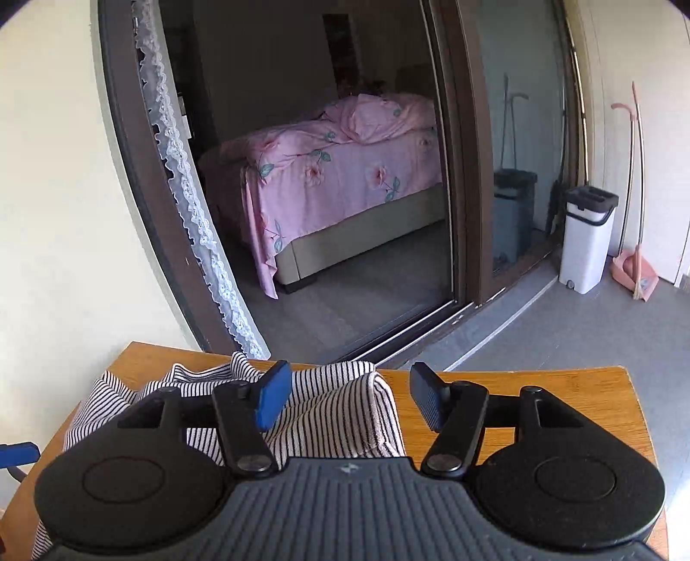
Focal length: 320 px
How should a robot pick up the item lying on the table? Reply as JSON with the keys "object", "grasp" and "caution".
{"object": "striped cloth item", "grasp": "pinch a raised fold of the fabric between the two fingers and lift slowly", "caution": "the fabric is soft and can slip or drag, so grip firmly and avoid pressing into the table"}
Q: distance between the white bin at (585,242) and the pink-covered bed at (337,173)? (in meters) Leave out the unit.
1.006
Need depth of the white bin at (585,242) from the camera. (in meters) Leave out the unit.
0.941
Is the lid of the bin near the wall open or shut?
Shut
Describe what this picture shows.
A black two-fingered gripper is over a wooden table with a striped cloth item on it, with a bed under a pink floral cover seen through a glass door, and a white bin and a pink broom and dustpan set off to the right.
